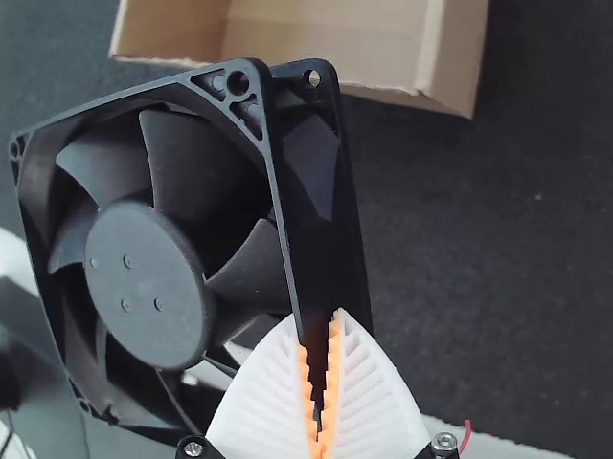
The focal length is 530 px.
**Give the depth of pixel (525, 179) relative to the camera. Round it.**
Looks like 24 centimeters.

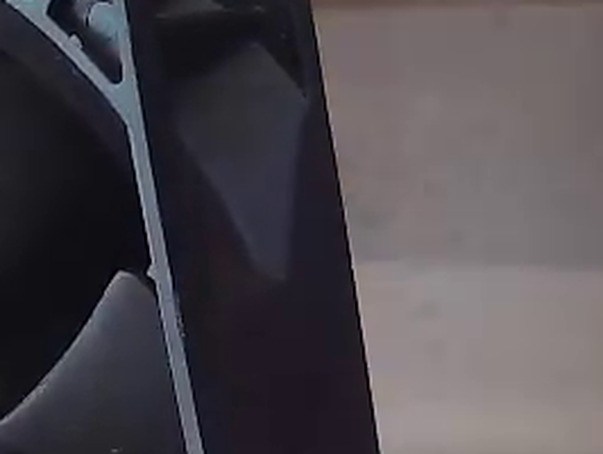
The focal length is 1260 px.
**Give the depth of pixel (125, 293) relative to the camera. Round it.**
Looks like 13 centimeters.

